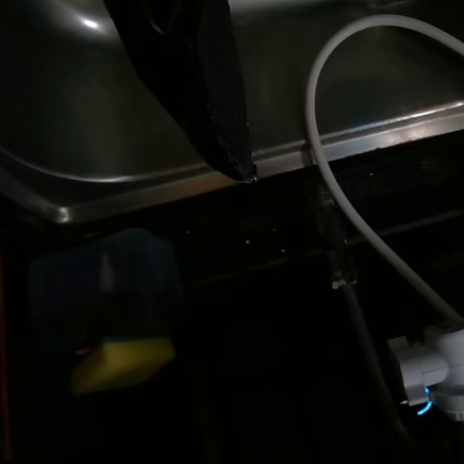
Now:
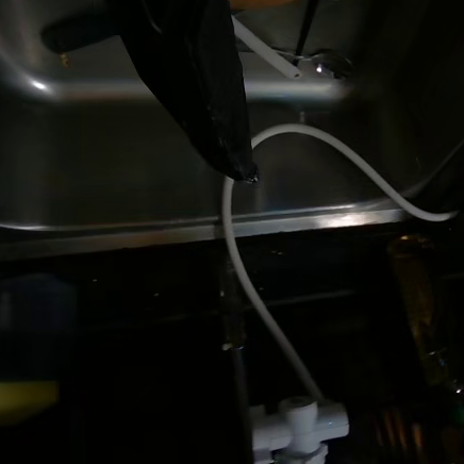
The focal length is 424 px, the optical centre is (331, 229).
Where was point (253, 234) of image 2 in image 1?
[347, 155]
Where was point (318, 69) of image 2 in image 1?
out of view
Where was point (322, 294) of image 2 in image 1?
[430, 217]
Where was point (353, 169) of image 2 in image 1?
[451, 61]
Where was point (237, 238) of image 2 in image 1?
[330, 163]
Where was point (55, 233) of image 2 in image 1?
[141, 182]
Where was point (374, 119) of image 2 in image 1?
out of view
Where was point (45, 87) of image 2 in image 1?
[98, 26]
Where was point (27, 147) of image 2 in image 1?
[92, 94]
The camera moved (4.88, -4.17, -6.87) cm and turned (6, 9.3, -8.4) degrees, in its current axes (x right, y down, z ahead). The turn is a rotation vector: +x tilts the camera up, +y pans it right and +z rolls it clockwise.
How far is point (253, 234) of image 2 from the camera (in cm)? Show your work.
Same point in image 1: (347, 155)
Lens distortion: small
Corrected for the turn = (347, 155) rotated by (-6, -9.3, 8.4) degrees = (286, 198)
Parallax in y = 198 - 234 = -36 px
Pixels from centre = 198 - 229 = -31 px
Depth = (focal length × move down - pixels from centre × move ahead) / parallax = (424 × (-4.17) - (-31) × (-6.87)) / (-36) = (-1768.08 - 212.97) / (-36) = -1981.05 / (-36) = 55.0 cm
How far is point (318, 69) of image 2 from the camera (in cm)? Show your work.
Same point in image 1: out of view, so can't triangulate
Depth ≈ 58.0 cm
